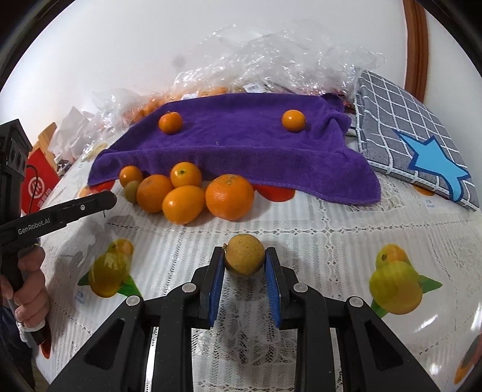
Which of these is tinier in real life, the glossy orange fruit located at (230, 195) or the dull yellow-green fruit located at (245, 251)?
the dull yellow-green fruit
Looking from the dull yellow-green fruit located at (245, 251) in the image, is the purple towel located at (230, 134) up or down?
up
On screen, must the glossy orange fruit located at (230, 195) move down or up to reach the purple towel located at (230, 134)?
up
